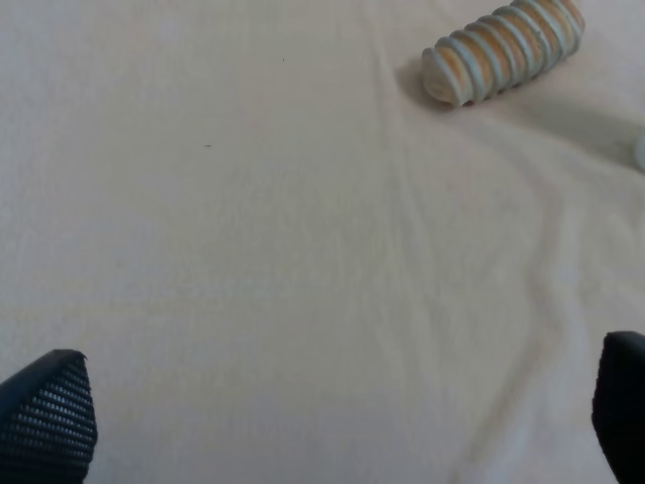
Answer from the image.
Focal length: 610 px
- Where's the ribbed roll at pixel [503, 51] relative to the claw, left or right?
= right
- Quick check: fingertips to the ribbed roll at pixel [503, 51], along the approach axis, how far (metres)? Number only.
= 0.389
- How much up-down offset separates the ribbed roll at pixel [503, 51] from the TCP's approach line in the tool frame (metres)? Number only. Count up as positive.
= +0.018
